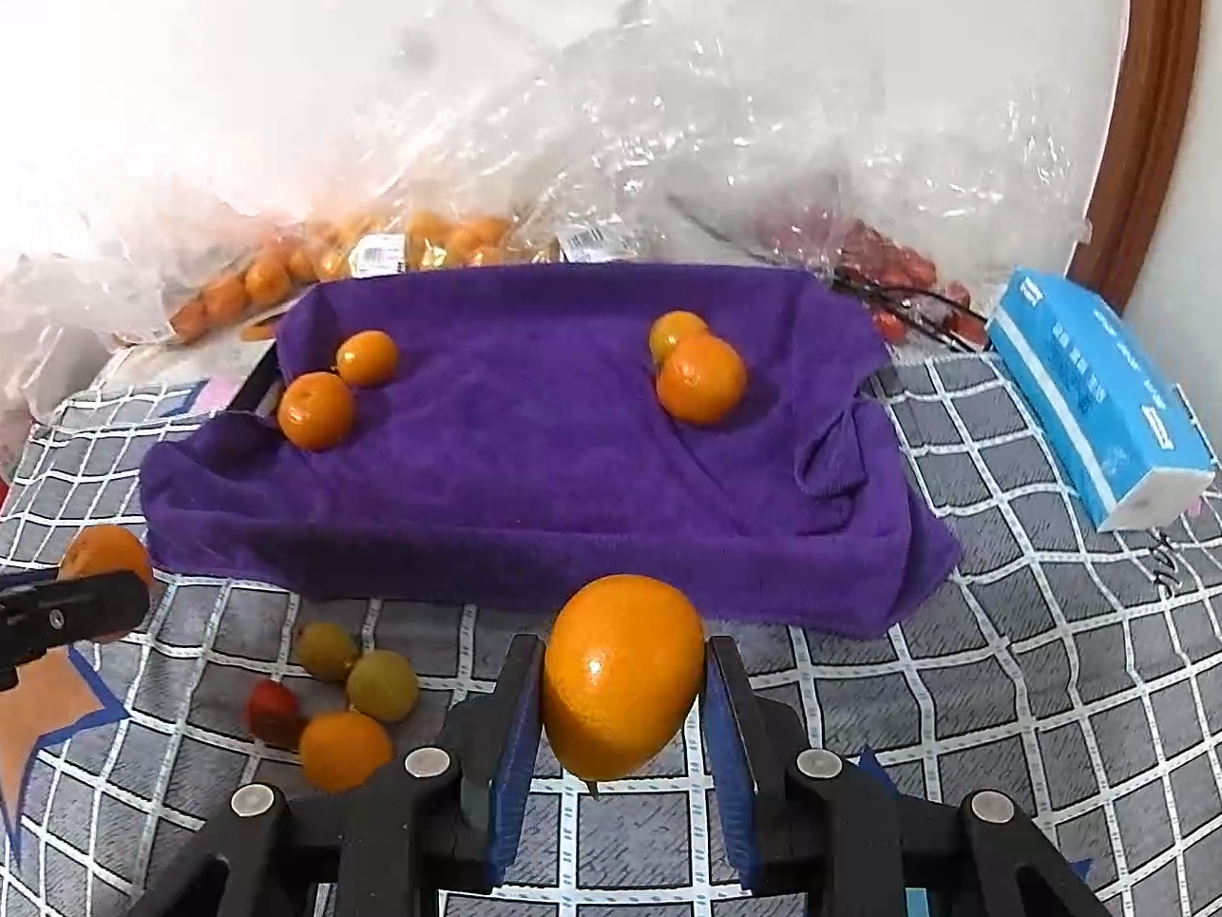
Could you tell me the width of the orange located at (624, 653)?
Approximately 2.9 cm
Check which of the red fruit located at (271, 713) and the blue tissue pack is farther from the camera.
The blue tissue pack
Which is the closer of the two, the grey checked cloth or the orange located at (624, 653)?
The orange
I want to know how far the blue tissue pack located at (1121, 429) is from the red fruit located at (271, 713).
Approximately 38.8 cm
